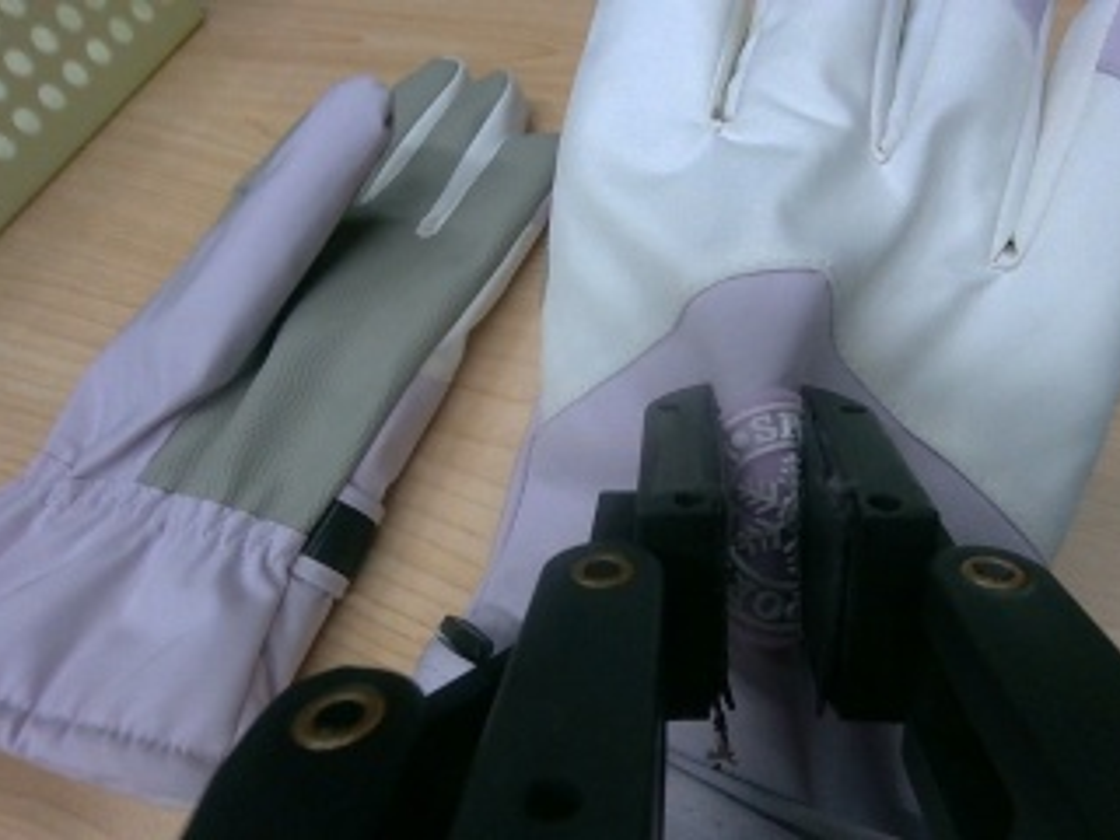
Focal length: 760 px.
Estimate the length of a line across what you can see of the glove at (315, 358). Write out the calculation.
Physical span ≈ 23.1 cm
Endpoints: (2, 747), (520, 104)
Span in pixels = sqrt((520 - 2)^2 + (747 - 104)^2) = 826 px
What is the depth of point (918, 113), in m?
0.122
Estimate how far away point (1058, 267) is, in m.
0.119
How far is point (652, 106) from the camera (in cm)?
12.3
